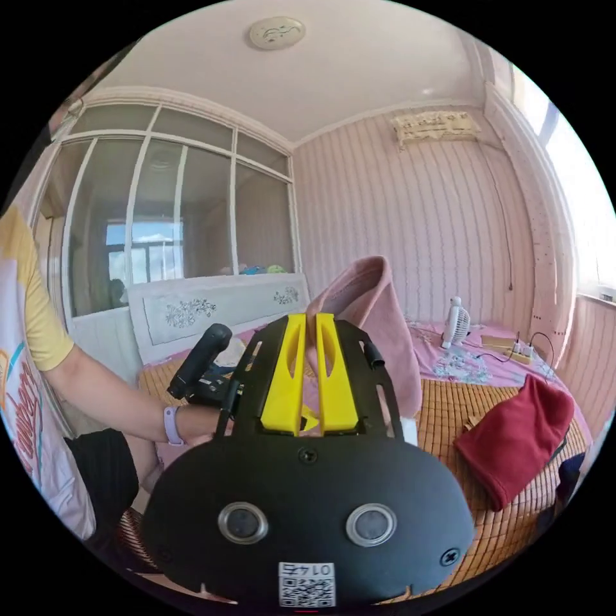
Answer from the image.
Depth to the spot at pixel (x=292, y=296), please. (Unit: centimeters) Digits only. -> 220.6
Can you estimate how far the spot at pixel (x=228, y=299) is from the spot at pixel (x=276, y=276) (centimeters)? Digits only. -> 67.1
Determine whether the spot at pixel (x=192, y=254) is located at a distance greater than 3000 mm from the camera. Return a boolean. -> false
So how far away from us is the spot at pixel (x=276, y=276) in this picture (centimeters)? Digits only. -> 204.5
